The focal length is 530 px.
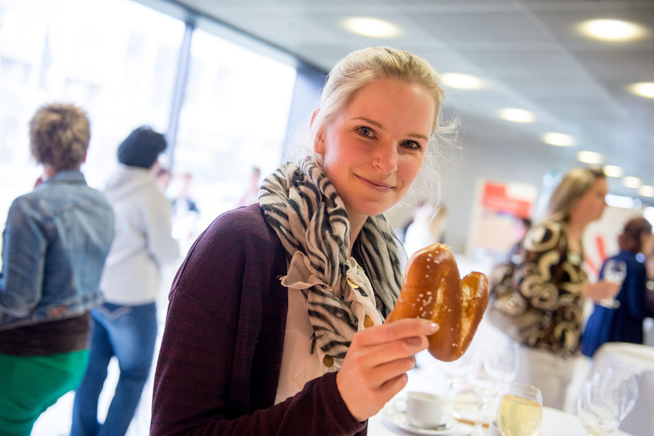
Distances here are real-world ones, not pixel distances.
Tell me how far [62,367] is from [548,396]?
7.71 feet

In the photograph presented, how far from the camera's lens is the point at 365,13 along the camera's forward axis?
4.64 metres

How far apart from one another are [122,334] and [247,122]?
4.40 meters

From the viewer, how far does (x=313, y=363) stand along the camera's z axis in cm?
99

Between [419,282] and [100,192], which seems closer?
[419,282]

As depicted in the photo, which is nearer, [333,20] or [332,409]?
[332,409]

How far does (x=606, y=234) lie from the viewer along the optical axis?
13172mm

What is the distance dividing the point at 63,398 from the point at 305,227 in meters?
3.20

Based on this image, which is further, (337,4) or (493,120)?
(493,120)

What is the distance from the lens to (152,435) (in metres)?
0.85

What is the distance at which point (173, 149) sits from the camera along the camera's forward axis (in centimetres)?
570

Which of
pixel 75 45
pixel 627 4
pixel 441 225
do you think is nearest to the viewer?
pixel 627 4

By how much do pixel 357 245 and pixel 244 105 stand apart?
5.53 metres

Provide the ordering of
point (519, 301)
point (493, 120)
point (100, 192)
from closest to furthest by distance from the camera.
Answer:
point (100, 192) < point (519, 301) < point (493, 120)

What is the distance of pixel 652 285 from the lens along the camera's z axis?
4559 millimetres

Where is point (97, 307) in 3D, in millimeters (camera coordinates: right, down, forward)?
(-1138, 444, 2639)

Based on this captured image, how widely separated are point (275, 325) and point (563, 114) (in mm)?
7380

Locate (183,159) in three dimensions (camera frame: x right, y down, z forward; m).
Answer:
(-1.60, -0.65, 5.90)

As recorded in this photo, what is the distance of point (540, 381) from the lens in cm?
277

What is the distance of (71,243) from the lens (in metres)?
2.06

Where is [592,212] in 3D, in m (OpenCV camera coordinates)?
(1.42, -0.03, 2.84)

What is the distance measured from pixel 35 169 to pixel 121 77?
3.90 feet

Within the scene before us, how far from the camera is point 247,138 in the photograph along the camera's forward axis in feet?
22.2
